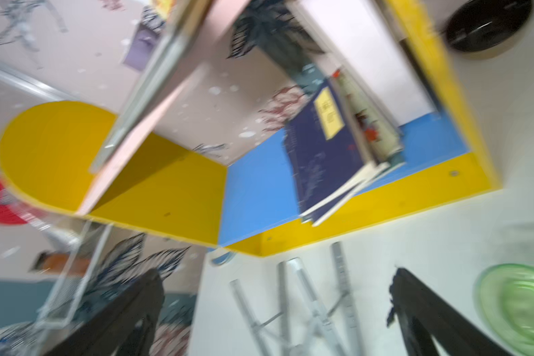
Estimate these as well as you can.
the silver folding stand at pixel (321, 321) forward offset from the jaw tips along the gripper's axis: 13 cm
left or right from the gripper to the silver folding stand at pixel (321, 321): Right
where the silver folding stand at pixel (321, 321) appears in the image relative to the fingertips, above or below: Below
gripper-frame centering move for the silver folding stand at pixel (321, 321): 7 cm to the right, 27 cm down
